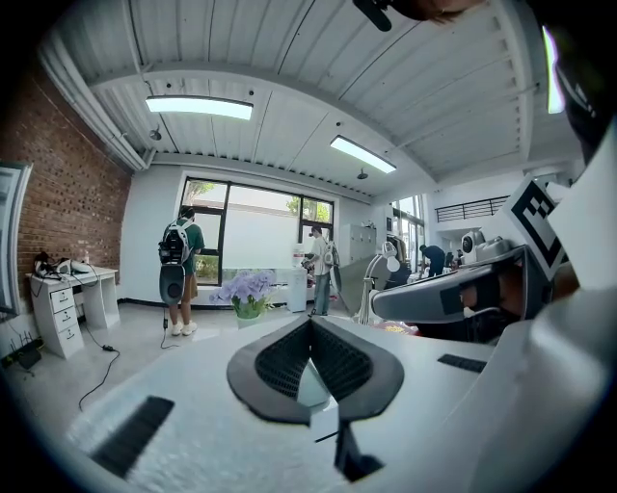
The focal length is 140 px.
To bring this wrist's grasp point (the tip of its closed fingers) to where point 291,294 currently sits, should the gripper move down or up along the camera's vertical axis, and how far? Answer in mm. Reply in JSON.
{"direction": "down", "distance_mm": 895}

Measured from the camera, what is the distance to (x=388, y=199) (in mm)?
3527

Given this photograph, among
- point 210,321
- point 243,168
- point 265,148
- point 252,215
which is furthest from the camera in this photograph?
point 252,215

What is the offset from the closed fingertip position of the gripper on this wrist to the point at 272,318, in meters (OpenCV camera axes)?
(-0.652, 1.239, 2.238)

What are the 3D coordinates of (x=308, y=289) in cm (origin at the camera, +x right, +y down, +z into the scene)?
(-0.5, 96.0, 302.9)

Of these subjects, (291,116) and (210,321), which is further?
(210,321)

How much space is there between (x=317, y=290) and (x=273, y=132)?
8.389 ft

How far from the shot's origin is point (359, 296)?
2.705m

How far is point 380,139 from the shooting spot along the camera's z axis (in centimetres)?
158.2

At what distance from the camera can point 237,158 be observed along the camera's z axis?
95.81 inches

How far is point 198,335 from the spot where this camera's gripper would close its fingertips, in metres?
2.302

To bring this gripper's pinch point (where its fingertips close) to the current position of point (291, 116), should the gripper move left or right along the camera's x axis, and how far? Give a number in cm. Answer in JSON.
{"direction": "left", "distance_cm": 23.7}

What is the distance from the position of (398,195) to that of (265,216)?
328.2 cm

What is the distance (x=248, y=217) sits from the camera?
293.0cm

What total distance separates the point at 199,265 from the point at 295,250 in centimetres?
193.0

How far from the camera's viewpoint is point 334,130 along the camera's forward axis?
175.6 cm

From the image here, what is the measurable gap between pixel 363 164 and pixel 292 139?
1428 mm

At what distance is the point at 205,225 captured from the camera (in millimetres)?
2522

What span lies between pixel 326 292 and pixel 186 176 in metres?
3.500

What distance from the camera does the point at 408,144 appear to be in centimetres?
179.3

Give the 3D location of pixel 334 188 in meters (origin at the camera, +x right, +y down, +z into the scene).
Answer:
(0.616, -1.403, 3.452)

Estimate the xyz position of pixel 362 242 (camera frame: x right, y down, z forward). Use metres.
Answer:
(1.283, -0.058, 3.355)

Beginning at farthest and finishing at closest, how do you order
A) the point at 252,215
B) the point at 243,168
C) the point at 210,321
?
the point at 252,215 > the point at 243,168 > the point at 210,321

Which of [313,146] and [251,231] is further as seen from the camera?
[251,231]

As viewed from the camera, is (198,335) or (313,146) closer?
(198,335)

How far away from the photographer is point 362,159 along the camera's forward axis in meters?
1.844

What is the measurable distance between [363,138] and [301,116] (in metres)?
0.978
